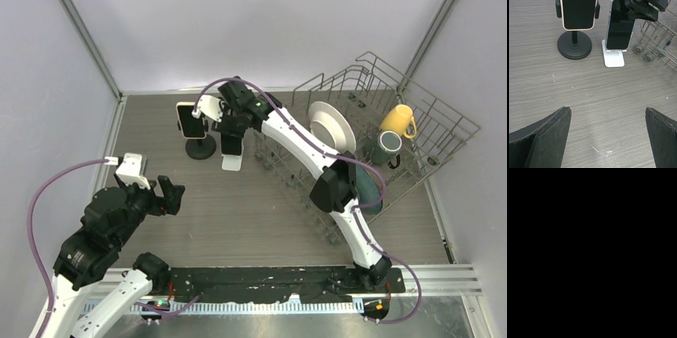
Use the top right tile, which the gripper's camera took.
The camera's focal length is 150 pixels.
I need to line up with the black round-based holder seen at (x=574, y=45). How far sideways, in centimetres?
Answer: left: 11.3
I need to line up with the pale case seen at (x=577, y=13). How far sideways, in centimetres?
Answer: left: 6.8
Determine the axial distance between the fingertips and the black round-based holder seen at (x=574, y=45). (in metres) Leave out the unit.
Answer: 0.336
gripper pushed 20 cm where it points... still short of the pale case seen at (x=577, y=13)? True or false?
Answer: True.
